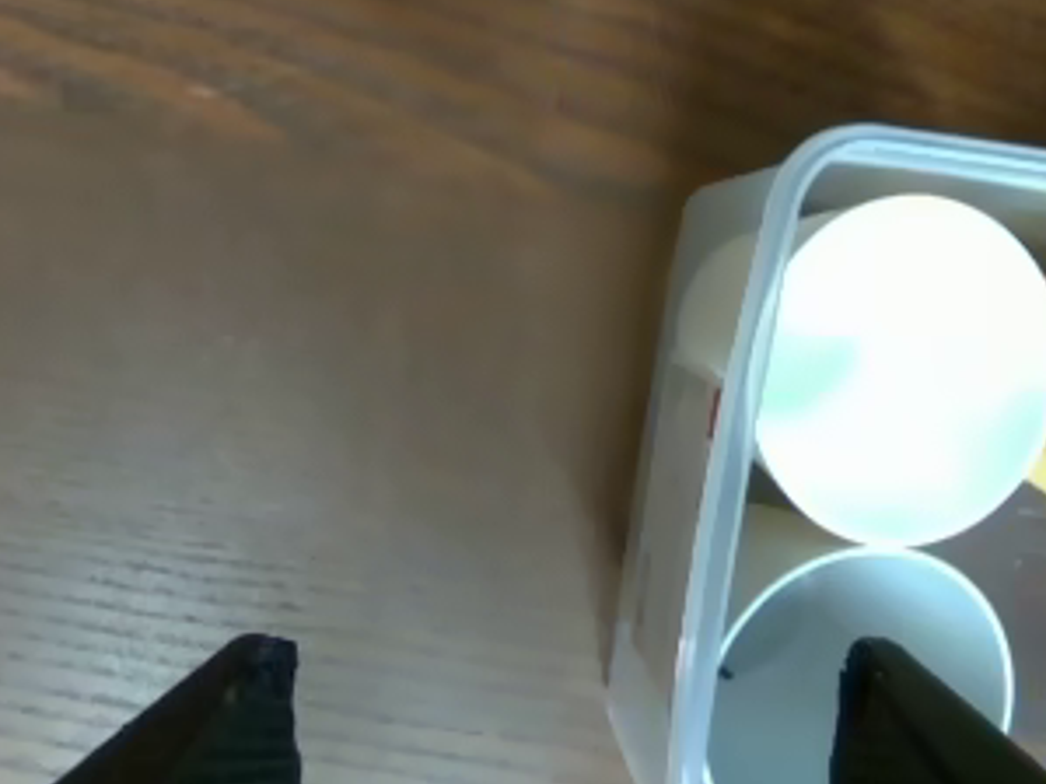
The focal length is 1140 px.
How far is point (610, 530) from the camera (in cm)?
33.4
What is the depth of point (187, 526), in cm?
31.0
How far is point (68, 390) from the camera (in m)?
0.301
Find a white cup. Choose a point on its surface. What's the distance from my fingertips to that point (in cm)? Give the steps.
Where the fingertips would meet: at (538, 698), depth: about 9.5 cm
White cup: at (907, 400), depth: about 26.1 cm
Forward = object depth - fingertip depth = 26.1 - 9.5 = 16.6 cm
Right of the fingertips: about 8.3 cm
Down from the fingertips: about -1.0 cm
Distance = sqrt(forward^2 + right^2 + down^2) = sqrt(16.6^2 + 8.3^2 + (-1.0)^2) = 18.6 cm
